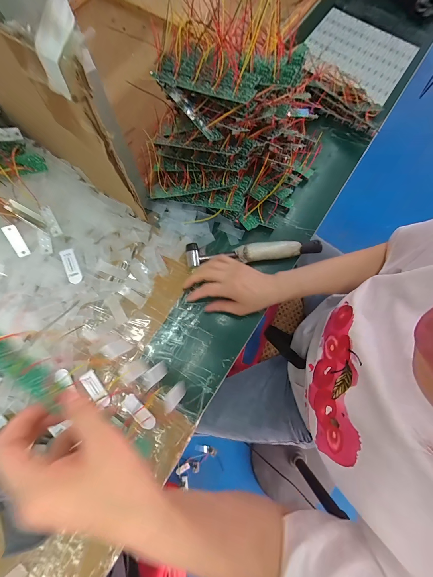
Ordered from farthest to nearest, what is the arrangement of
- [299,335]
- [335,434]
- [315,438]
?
1. [299,335]
2. [315,438]
3. [335,434]

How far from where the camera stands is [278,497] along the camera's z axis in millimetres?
933

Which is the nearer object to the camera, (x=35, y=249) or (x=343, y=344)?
(x=343, y=344)

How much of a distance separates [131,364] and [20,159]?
1.149 ft

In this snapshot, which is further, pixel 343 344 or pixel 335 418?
pixel 343 344

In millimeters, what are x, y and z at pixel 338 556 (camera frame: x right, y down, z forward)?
(102, 223, 200)

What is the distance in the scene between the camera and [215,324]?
1.346 feet

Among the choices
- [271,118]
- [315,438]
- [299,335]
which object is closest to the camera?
[315,438]

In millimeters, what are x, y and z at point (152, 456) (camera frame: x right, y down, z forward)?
(-94, 245, 350)

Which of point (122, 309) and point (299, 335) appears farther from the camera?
point (299, 335)

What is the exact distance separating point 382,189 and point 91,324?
139.8 cm

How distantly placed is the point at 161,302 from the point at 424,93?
96.6cm

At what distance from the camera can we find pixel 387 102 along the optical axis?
0.515 m

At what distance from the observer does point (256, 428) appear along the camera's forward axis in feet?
1.735

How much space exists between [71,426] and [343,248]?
4.736ft

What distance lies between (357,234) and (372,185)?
0.969 ft

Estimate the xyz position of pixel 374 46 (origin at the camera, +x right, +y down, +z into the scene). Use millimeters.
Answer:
(367, -562, 547)

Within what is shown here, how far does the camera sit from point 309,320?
52.0 cm

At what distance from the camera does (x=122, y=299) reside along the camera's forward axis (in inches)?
15.76

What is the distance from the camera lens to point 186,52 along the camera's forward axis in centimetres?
35.1

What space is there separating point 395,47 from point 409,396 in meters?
0.796

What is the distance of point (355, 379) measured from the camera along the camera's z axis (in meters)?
0.253

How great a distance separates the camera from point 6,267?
35.9 cm
